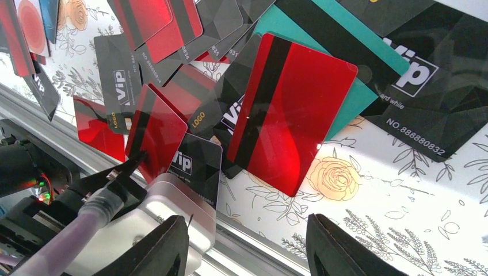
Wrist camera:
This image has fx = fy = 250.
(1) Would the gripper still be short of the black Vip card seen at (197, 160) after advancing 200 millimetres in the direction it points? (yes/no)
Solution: No
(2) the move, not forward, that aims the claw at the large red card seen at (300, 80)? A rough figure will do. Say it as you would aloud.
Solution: Right by twenty-six millimetres, up by forty-three millimetres
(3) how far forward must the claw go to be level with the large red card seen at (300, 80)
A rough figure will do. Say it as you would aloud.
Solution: Sixty-three millimetres
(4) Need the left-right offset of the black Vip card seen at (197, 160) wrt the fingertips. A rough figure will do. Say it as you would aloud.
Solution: Left by forty-one millimetres
